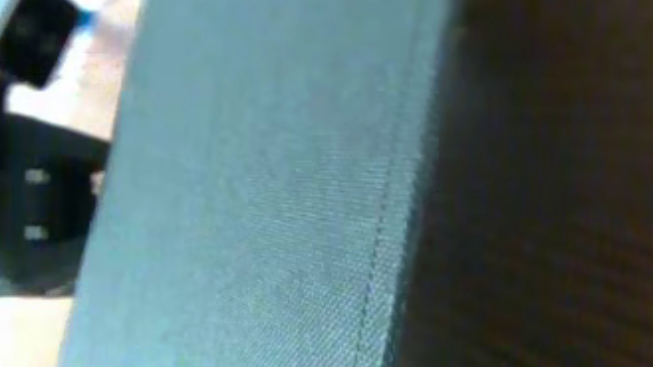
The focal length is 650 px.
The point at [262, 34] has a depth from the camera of 5.7 inches.
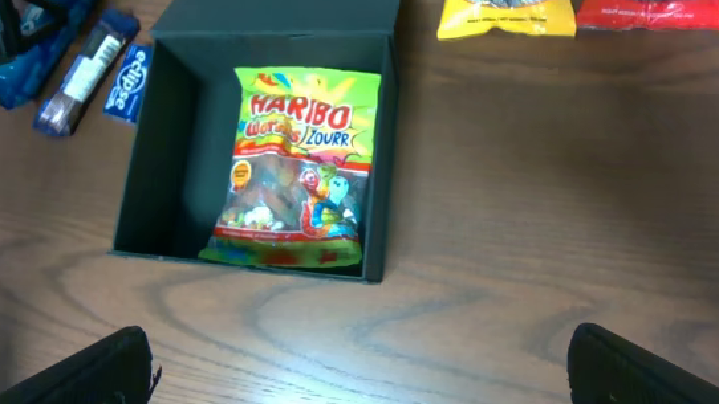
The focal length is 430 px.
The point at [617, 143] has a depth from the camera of 13.8 inches.
